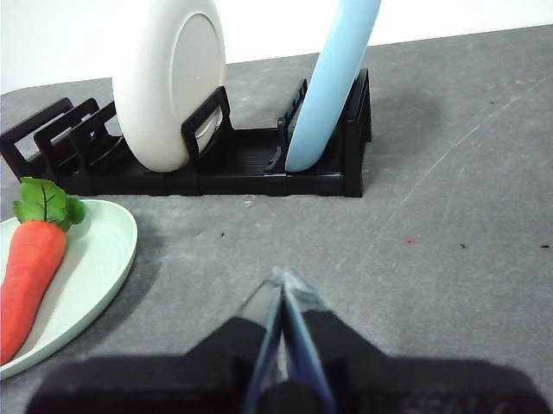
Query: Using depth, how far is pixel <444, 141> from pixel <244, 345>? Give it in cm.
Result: It's about 38.2 cm.
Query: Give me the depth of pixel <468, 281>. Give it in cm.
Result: It's roughly 26.1 cm from the lens.
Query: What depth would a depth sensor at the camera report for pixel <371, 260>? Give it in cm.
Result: 29.4 cm, roughly.
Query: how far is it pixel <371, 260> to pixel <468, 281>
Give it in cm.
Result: I get 6.6 cm.
